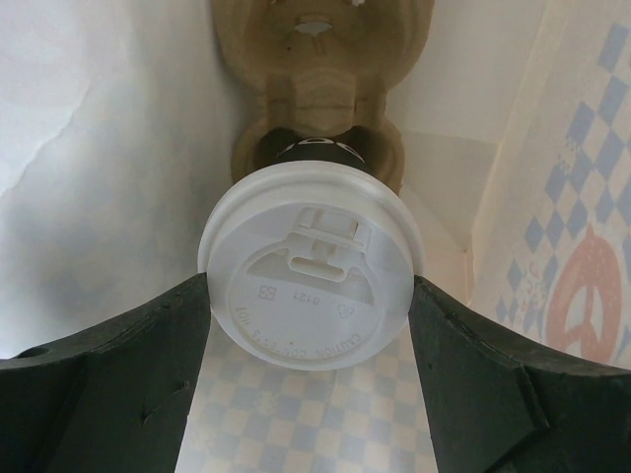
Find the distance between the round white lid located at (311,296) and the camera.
Close to 5.6 in.
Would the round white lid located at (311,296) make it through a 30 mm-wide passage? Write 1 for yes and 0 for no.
0
